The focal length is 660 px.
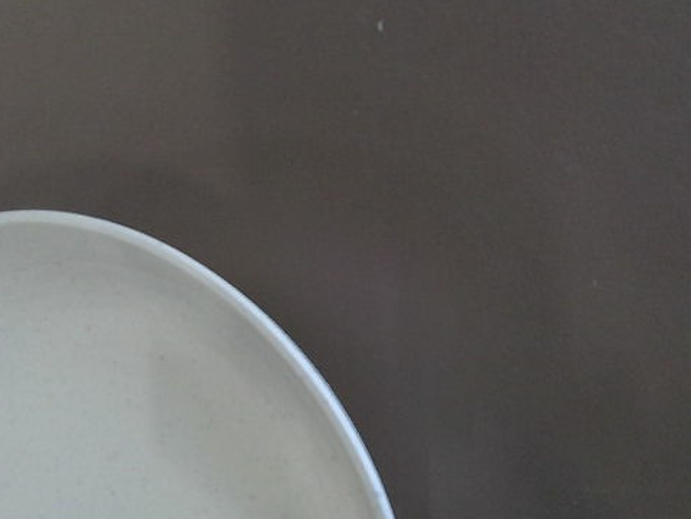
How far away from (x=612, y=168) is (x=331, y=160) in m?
0.069

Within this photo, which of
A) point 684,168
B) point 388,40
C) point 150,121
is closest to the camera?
point 684,168

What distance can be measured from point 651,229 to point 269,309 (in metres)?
0.100

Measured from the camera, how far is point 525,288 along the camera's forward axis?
0.525ft

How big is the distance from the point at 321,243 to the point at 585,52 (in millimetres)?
79

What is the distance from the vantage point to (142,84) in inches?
7.65

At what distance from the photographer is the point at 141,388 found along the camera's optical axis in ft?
0.602

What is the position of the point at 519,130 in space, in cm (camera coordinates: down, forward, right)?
(-3.0, 15.8, 4.1)

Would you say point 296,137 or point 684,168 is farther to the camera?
point 296,137

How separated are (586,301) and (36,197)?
16.8 cm

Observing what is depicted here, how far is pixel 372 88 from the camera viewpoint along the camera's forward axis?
0.557 feet

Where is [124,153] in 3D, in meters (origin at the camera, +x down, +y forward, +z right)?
(-0.031, 0.199, -0.066)

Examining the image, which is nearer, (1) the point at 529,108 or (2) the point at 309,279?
(1) the point at 529,108

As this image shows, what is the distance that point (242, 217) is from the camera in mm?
187

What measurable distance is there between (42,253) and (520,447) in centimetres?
13.5

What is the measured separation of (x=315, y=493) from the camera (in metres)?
0.169

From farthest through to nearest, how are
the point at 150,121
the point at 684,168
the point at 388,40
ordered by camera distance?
the point at 150,121 > the point at 388,40 > the point at 684,168

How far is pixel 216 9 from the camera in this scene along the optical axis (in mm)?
184

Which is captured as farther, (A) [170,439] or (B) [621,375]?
(A) [170,439]

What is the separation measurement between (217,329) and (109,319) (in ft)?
0.109

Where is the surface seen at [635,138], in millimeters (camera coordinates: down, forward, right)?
(-27, 149, 65)

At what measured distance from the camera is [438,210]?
166mm

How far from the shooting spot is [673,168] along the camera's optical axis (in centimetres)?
14.6
